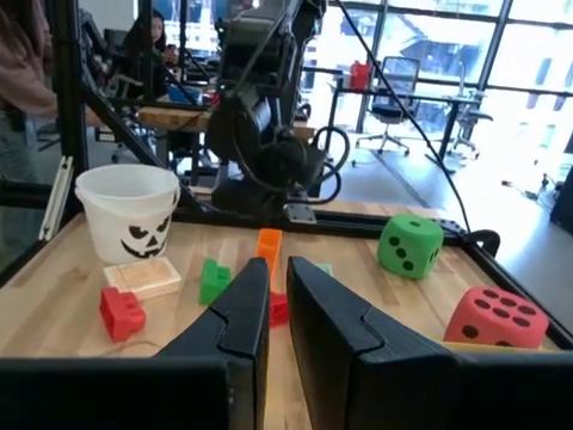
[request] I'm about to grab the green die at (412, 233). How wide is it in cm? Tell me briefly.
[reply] Around 8.9 centimeters across.
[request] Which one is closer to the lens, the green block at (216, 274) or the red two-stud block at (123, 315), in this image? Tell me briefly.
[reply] The red two-stud block is in front.
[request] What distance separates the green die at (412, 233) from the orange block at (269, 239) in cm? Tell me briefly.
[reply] Approximately 22.0 centimeters.
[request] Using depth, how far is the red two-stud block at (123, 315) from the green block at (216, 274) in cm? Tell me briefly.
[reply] About 14.0 centimeters apart.
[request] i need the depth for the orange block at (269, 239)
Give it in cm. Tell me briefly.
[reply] It's 59.2 centimeters away.
